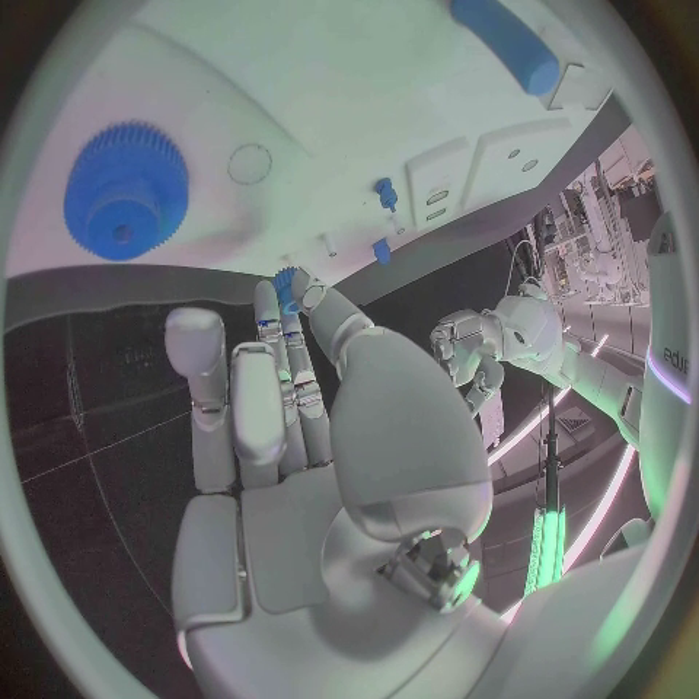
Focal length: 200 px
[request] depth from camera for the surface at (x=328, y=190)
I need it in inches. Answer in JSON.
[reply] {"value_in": 4.7}
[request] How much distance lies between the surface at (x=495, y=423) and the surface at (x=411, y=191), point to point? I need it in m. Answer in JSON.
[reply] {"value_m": 1.374}
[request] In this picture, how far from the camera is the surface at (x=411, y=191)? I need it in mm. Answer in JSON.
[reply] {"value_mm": 145}
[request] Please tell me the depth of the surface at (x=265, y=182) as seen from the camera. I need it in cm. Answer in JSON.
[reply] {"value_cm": 9.2}
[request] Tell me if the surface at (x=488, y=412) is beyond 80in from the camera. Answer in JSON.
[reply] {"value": false}
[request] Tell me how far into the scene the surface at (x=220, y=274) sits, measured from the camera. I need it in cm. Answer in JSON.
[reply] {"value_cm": 15.7}
